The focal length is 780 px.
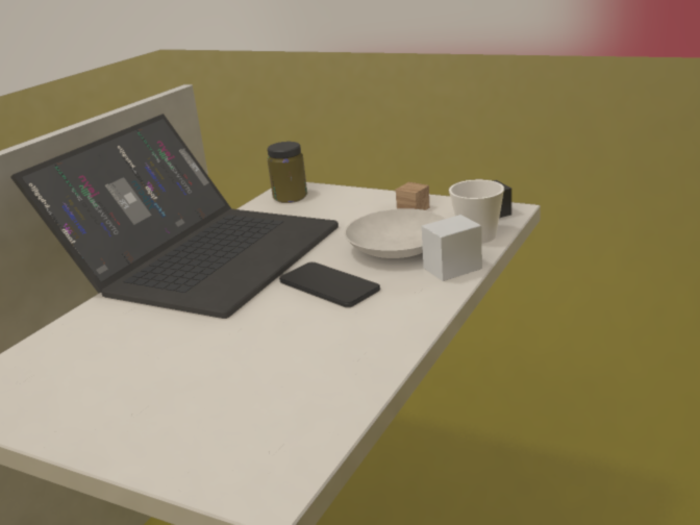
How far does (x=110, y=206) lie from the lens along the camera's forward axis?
1.186 m

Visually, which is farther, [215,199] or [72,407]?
[215,199]

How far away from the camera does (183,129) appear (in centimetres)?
154.0

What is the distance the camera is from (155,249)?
121.2 cm

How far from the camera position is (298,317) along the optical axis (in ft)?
3.323

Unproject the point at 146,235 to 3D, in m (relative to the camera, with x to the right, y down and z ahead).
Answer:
(-0.314, -0.041, 1.210)

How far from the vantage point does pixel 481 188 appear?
119.7cm

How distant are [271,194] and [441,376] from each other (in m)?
0.759

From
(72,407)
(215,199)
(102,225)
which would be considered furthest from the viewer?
(215,199)

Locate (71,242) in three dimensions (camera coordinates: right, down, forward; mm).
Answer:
(-393, -29, 1111)

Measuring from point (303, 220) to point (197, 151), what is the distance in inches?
16.05

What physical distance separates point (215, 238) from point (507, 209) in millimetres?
474

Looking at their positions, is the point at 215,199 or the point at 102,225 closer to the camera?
the point at 102,225

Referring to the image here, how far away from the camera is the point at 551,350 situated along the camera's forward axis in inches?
79.57

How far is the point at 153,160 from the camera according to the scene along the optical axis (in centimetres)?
128.5

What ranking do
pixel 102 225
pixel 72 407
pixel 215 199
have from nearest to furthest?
pixel 72 407, pixel 102 225, pixel 215 199

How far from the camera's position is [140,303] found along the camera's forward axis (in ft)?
3.567

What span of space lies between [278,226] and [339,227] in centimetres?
9.9

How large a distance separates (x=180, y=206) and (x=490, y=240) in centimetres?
50.7

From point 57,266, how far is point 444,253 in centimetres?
66.7

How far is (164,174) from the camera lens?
1.289m

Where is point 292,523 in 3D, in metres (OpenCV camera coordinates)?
(-0.050, 0.227, 0.677)
